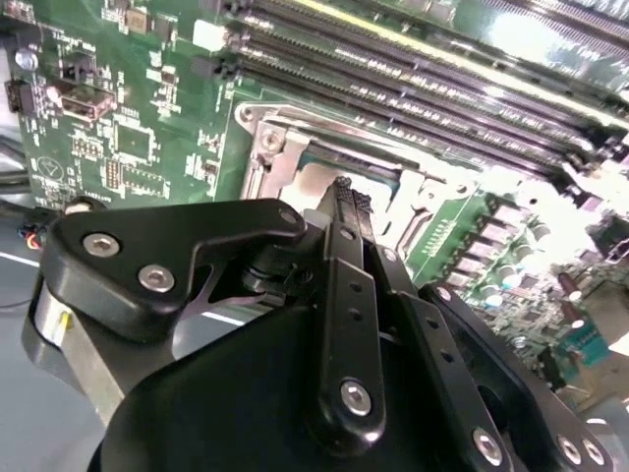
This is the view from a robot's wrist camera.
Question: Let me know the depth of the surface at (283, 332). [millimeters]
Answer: Approximately 79 mm.

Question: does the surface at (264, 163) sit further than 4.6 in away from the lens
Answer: yes

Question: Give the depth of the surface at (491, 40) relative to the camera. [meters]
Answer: About 0.130 m.

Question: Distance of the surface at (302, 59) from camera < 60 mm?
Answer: no

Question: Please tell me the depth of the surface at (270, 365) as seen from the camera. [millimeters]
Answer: Roughly 70 mm.

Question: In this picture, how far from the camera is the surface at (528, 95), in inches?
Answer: Its depth is about 5.4 in.

